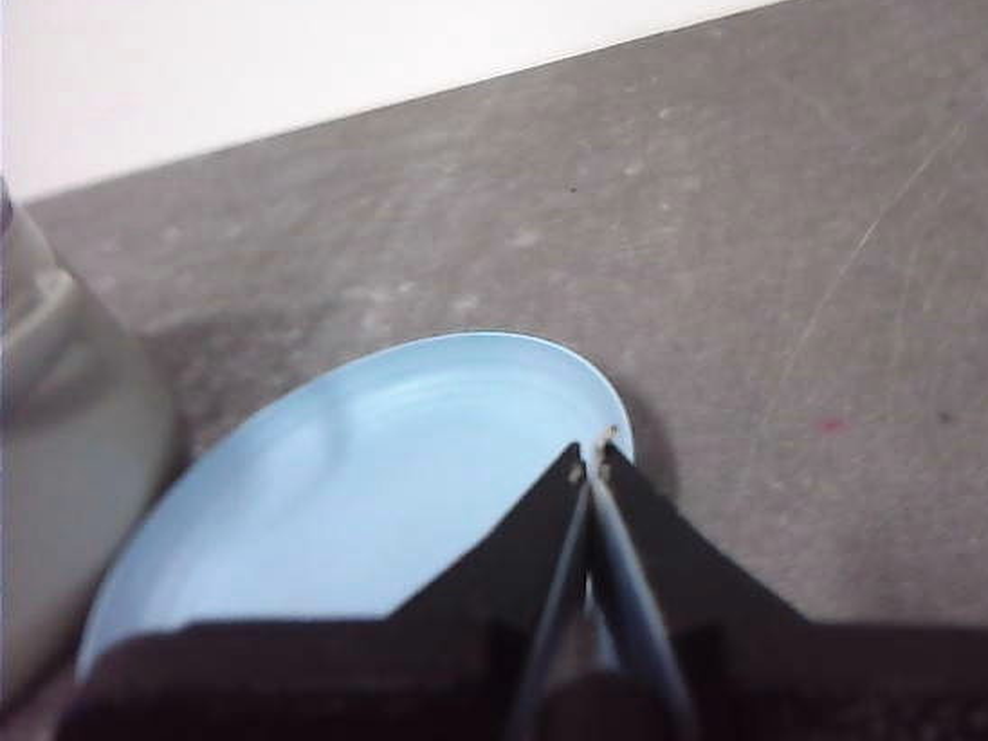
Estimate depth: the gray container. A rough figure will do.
0.30 m
